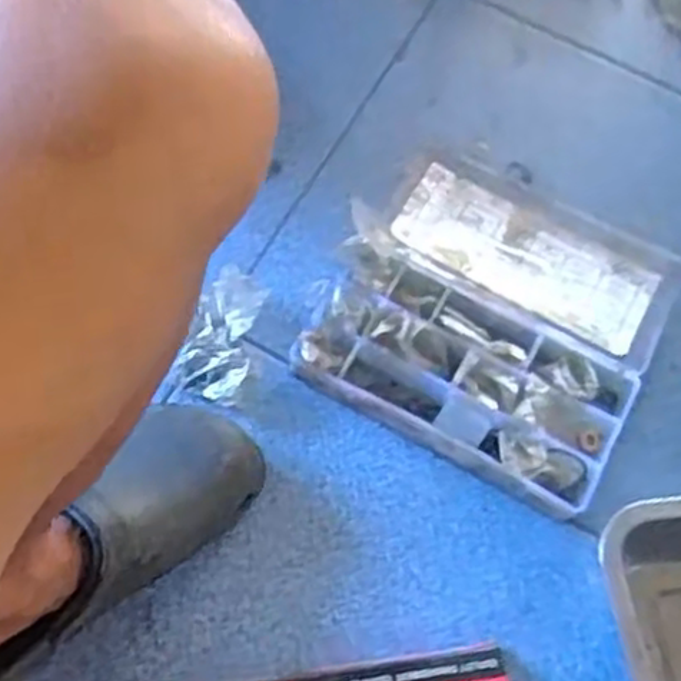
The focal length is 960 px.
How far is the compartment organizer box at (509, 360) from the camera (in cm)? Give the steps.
Edges: (345, 250), (641, 389)
True size ≈ 24.7 cm
Apparent size = √((641 − 345)² + (389 − 250)²) = 327 px
Distance from the camera = focal length × true size ÷ apparent size = 960 × 24.7 ÷ 327 = 72.5 cm
